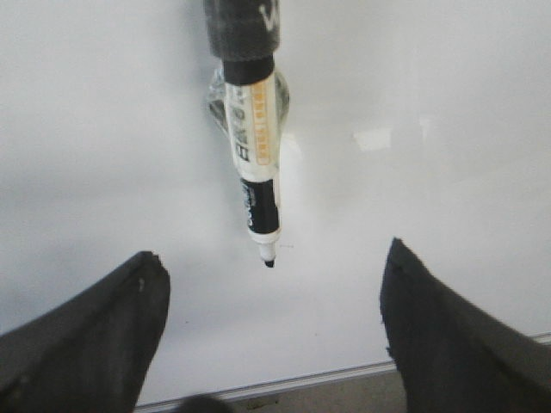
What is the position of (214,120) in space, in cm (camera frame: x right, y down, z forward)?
(-2.3, -2.5, 15.8)

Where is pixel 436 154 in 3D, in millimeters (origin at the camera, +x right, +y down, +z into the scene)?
(74, -15, 196)

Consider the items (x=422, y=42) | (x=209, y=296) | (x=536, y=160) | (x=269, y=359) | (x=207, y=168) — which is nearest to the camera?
(x=422, y=42)

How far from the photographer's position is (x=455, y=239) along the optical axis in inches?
9.51

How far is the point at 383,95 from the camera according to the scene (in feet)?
0.56

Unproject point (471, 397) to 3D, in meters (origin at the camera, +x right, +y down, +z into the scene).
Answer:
(0.033, 0.036, 0.072)

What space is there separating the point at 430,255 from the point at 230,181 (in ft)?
0.44

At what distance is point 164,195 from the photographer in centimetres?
18.7

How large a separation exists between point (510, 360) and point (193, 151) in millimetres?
135

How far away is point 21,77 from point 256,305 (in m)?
0.17

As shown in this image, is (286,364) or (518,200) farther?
(286,364)

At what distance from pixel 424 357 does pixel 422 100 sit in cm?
11.5

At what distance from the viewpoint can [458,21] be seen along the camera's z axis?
153 millimetres

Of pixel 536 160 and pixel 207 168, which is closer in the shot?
pixel 207 168

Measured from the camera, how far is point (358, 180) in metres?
0.20

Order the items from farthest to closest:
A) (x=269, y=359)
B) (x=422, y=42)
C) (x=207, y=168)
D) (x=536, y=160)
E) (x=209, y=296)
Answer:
(x=269, y=359) → (x=209, y=296) → (x=536, y=160) → (x=207, y=168) → (x=422, y=42)

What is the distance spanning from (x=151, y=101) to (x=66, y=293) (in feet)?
0.41

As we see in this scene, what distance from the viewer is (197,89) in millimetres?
155

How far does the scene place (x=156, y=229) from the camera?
0.655 feet

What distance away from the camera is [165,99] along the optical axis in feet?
0.51

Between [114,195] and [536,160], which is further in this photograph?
[536,160]

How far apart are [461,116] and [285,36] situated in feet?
0.29

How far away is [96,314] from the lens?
0.266ft
